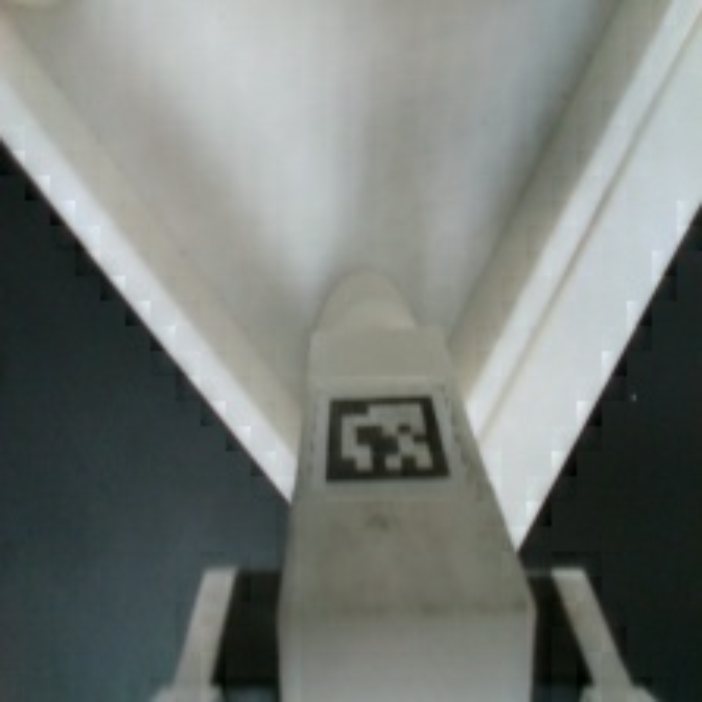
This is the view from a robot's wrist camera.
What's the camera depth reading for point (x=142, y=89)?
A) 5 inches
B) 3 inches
A
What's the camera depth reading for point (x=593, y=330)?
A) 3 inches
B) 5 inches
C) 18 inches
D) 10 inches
B
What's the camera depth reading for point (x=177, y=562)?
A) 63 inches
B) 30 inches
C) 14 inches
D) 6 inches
D
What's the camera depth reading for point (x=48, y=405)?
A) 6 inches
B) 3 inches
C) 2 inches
A
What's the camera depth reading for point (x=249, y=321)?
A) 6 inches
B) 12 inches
A
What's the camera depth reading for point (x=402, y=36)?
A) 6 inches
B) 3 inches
A
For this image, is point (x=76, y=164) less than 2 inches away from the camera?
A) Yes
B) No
B
